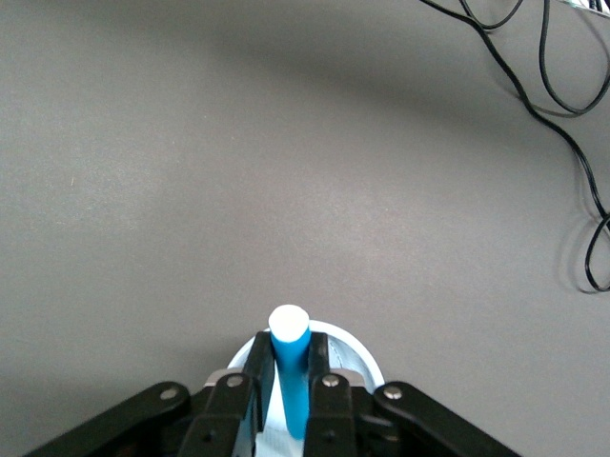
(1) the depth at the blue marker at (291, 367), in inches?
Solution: 6 inches
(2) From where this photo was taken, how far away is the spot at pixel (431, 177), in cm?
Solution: 34 centimetres
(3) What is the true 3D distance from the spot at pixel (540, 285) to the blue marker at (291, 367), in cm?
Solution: 28 centimetres
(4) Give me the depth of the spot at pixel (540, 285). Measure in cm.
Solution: 33 centimetres
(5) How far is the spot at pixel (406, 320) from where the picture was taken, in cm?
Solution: 31 centimetres
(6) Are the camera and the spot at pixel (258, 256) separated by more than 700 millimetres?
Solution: no
